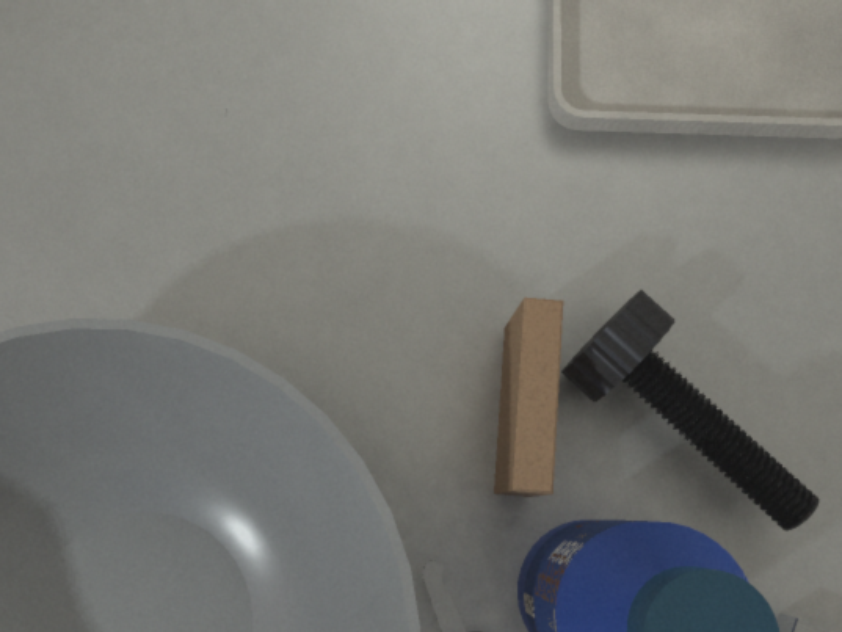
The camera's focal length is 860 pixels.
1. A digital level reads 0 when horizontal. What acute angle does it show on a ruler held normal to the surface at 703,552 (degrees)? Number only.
29
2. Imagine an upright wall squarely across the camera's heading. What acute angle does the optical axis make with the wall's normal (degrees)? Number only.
77
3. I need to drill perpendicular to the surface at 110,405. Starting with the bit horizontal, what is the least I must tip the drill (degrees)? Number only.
36
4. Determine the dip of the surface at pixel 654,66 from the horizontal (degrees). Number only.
0
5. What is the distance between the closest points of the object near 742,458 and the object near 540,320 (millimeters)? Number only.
6
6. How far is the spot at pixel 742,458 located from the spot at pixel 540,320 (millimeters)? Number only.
83
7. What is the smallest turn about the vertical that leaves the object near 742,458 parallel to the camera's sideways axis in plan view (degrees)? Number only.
44
